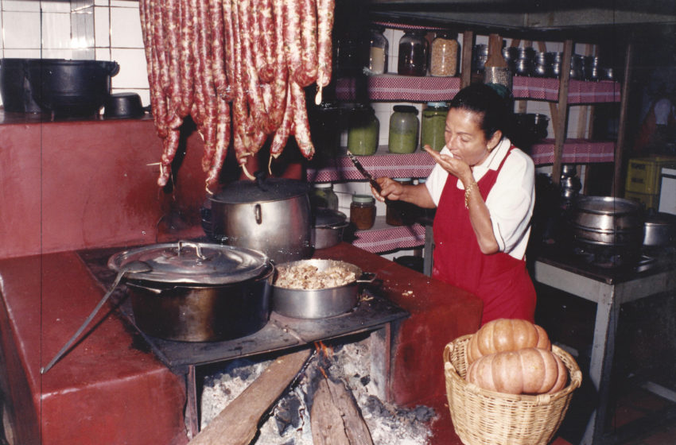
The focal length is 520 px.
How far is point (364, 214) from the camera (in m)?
4.57
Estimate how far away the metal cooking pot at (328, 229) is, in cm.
300.2
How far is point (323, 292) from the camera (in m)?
2.01
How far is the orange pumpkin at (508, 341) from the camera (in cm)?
184.7
